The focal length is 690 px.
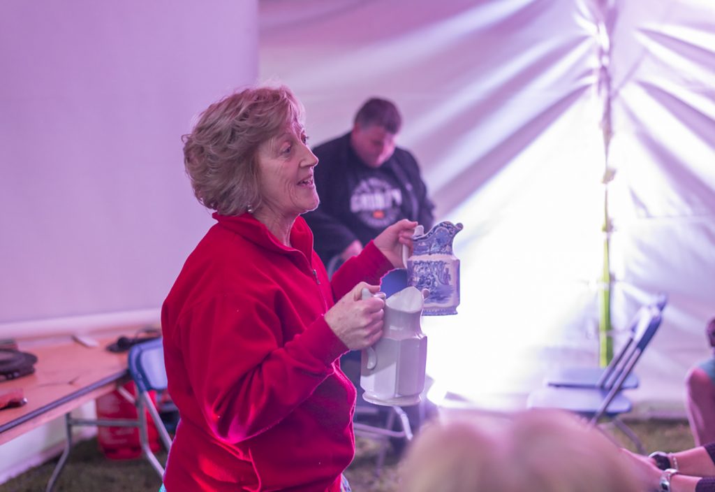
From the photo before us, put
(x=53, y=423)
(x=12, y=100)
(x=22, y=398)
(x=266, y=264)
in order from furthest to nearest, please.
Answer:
(x=53, y=423) > (x=12, y=100) > (x=22, y=398) > (x=266, y=264)

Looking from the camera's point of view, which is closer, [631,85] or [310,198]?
[310,198]

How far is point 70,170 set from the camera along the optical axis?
3.33 metres

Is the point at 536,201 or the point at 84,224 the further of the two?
the point at 536,201

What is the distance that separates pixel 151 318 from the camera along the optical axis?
364 cm

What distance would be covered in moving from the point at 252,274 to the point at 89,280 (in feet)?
8.28

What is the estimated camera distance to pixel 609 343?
13.4 feet

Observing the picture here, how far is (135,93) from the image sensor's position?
343 centimetres

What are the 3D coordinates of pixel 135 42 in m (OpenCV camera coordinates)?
(-1.08, -0.99, 3.38)

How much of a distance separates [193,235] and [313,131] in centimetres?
93

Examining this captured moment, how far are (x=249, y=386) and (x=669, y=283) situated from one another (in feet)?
11.6

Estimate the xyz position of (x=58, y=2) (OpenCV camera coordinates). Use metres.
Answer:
(-1.36, -1.11, 3.15)

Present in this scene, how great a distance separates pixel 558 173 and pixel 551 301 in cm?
76

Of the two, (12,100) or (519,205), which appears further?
(519,205)

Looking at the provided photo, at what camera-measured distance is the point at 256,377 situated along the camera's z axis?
1.13m

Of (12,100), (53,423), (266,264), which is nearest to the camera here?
(266,264)

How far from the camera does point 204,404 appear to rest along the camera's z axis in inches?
46.1

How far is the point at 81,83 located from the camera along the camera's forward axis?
10.8 ft

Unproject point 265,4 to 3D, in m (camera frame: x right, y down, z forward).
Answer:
(-0.51, -1.34, 3.86)

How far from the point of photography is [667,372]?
4.10m

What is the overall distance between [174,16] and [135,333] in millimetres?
1586

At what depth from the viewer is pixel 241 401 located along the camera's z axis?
1.12 metres

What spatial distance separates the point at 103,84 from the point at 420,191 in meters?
1.69
